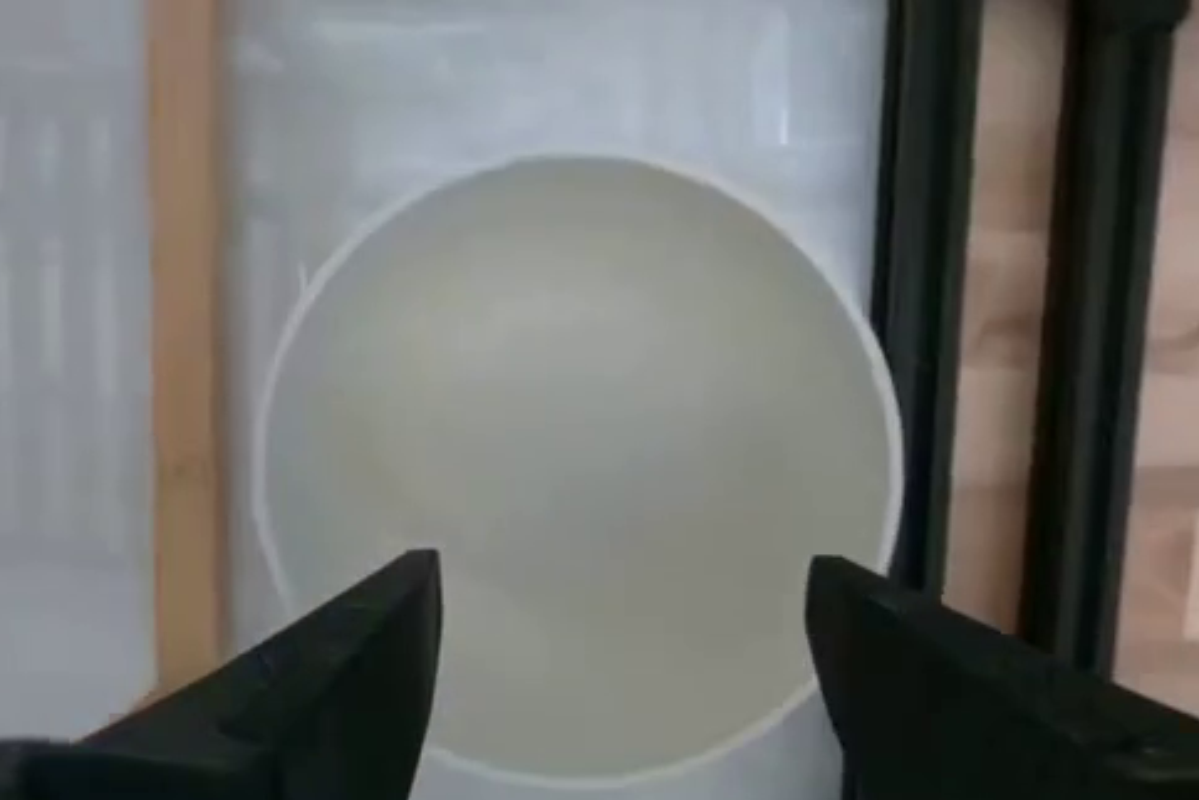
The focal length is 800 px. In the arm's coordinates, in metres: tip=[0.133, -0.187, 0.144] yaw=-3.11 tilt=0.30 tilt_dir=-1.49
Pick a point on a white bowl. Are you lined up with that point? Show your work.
White bowl: at (580, 404)
Where the gripper would land: (592, 474)
Error right in the image ≈ -0.004 m
Error up in the image ≈ 0.024 m
Image right, in the arm's axes = (cos(yaw), sin(yaw)) = (cos(-3.11), sin(-3.11)) = (-1.000, -0.032)
Image up, in the arm's axes = (-sin(yaw), cos(yaw)) = (0.032, -1.000)
Move = error right × image right + error up × image up = -0.004 × (-1.000, -0.032) + 0.024 × (0.032, -1.000) = (0.005, -0.024) m
New position = tip + move = (0.133, -0.187) + (0.005, -0.024) = (0.138, -0.211) m
Distance to move = √(0.005² + (-0.024)²) = 0.025 m
Lined up (within 0.02 m)? 0.025 ≥ 0.02, so no
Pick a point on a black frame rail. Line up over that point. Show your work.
Black frame rail: at (1081, 447)
Where the gripper would land: (592, 474)
Error right in the image ≈ 0.147 m
Error up in the image ≈ 0.012 m
Image right, in the arm's axes = (cos(yaw), sin(yaw)) = (cos(-3.11), sin(-3.11)) = (-1.000, -0.032)
Image up, in the arm's axes = (-sin(yaw), cos(yaw)) = (0.032, -1.000)
Move = error right × image right + error up × image up = 0.147 × (-1.000, -0.032) + 0.012 × (0.032, -1.000) = (-0.147, -0.017) m
New position = tip + move = (0.133, -0.187) + (-0.147, -0.017) = (-0.014, -0.204) m
Distance to move = √((-0.147)² + (-0.017)²) = 0.148 m
Lined up before moving (within 0.02 m)? 0.148 ≥ 0.02, so no
